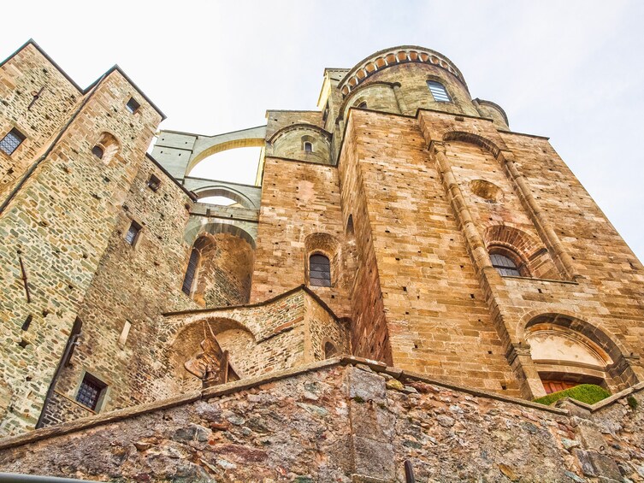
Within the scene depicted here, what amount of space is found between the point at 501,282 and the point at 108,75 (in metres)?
12.7

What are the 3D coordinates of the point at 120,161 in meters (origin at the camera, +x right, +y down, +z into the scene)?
(-5.41, -2.13, 14.46)

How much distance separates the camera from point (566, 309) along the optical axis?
11.4 metres

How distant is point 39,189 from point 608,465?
11275mm

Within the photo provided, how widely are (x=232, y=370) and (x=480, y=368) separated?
4.56m

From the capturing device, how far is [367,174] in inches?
596

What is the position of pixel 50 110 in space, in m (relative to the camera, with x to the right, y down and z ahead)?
(-7.41, -3.56, 14.69)

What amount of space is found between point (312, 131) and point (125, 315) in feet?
46.9

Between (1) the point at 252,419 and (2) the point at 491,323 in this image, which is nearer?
(1) the point at 252,419

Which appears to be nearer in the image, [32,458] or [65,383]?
[32,458]

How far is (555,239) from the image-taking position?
1359 cm

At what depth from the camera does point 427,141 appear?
17.3m

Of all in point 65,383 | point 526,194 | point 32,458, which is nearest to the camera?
point 32,458

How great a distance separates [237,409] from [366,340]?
7.33m

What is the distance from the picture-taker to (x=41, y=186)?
37.9 feet

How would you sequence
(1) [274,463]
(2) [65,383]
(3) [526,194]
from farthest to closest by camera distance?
1. (3) [526,194]
2. (2) [65,383]
3. (1) [274,463]

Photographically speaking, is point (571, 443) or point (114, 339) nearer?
point (571, 443)

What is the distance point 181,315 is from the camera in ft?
44.7

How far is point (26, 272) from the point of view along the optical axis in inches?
398

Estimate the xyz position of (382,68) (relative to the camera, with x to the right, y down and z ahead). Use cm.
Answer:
(288, -821, 2562)

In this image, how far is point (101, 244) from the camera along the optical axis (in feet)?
40.4

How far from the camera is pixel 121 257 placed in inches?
530

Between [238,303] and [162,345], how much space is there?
4552mm
